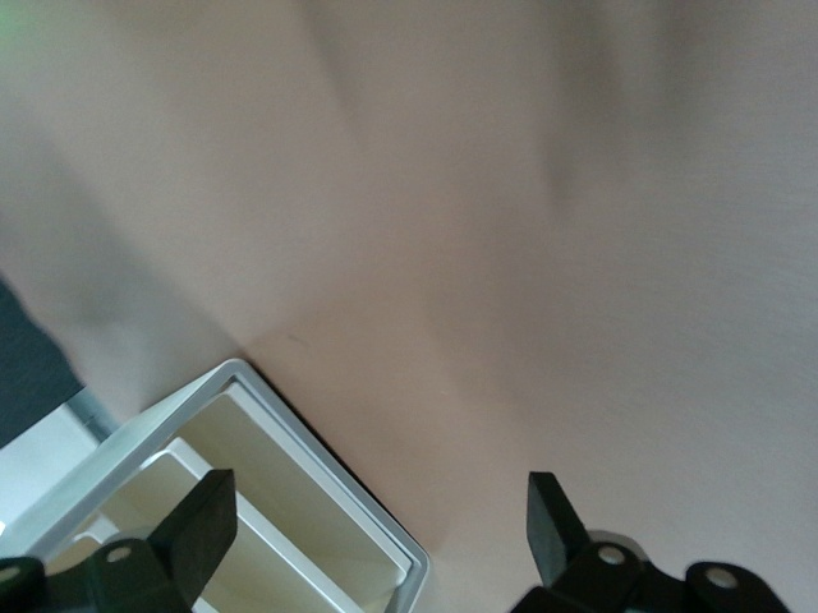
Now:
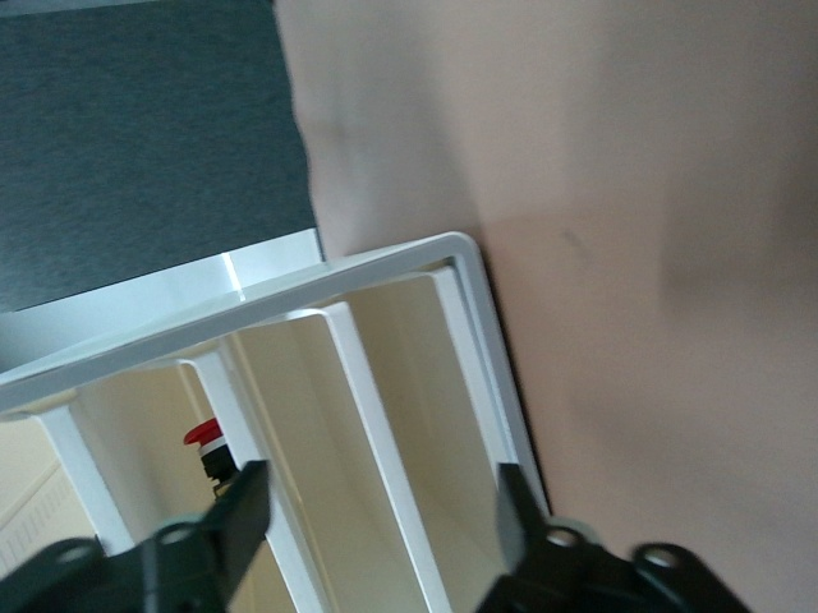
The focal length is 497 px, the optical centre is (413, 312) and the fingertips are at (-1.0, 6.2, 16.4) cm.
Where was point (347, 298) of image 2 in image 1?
[178, 433]
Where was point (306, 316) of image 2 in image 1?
[156, 459]
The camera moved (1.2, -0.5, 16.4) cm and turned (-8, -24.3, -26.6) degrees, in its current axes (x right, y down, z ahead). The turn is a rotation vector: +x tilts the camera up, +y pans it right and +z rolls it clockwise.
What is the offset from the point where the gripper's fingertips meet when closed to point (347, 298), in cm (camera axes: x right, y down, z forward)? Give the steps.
Match in image 1: (178, 433)
Lens distortion: too large to triangulate
Depth by eye: about 25.7 cm
Right of the camera = (x - centre x) * depth / focal length = (347 - 413) * 25.7 / 497 = -3.4 cm
Down from the camera = (y - centre y) * depth / focal length = (298 - 312) * 25.7 / 497 = -0.7 cm
Offset = (right, down, depth) - fingertips = (-3.4, -0.7, 25.7) - (-1.0, 6.2, 16.4) = (-2.4, -6.9, 9.3) cm
Is that point where the fingertips would close? no
